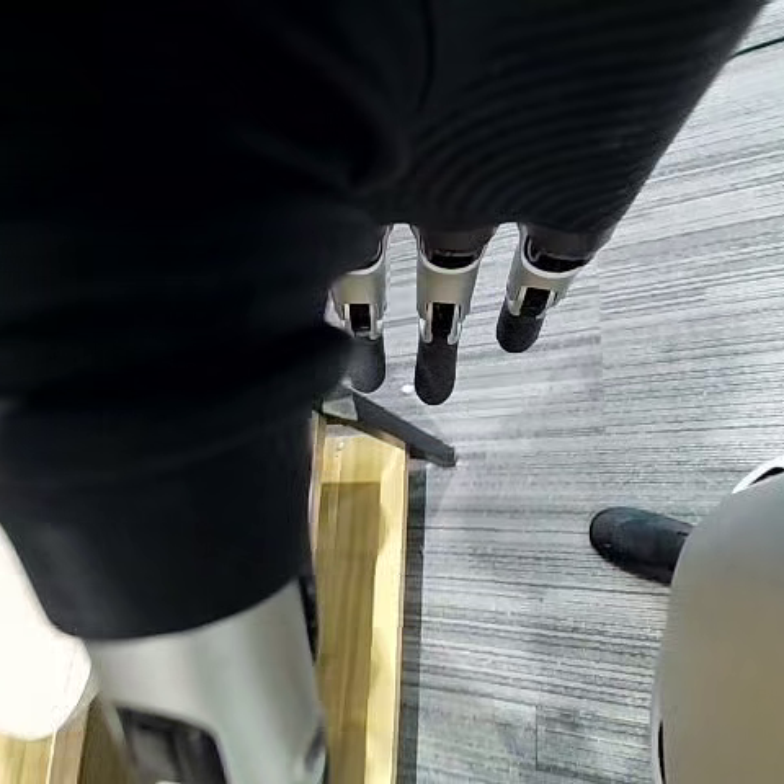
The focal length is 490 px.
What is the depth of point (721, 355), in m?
0.53
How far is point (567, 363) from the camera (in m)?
0.60
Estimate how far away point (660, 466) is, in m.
0.53
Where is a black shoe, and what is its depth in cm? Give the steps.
Pixel: (636, 539)
Edges: (627, 570), (646, 511)
Size in pixels = √((646 - 627)² + (570 - 511)²) = 62 px
Physical size ≈ 6.5 cm
Distance from the camera = focal length × physical size / size in pixels = 490 × 6.5 / 62 = 51.4 cm
